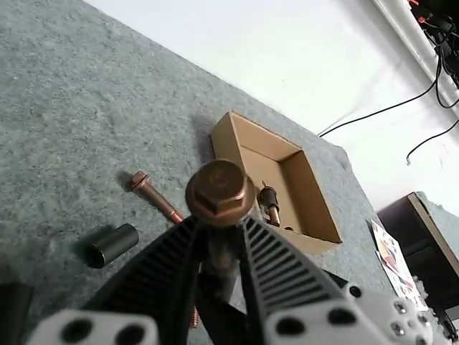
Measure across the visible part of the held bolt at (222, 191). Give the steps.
Real size ≈ 2.2 cm
Edges: (197, 217), (243, 171)
Size in the image = √((243 − 197)² + (217 − 171)²) = 65 px
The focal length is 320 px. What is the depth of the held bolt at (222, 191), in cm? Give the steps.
Depth = focal length × real size ÷ size in the image = 320 × 2.2 ÷ 65 = 10.8 cm
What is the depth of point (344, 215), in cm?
50.9
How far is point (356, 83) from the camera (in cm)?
65.8
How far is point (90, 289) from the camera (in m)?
0.20
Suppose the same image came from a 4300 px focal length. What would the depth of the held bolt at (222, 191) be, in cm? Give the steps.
Depth = focal length × real size ÷ size in the image = 4300 × 2.2 ÷ 65 = 145.5 cm
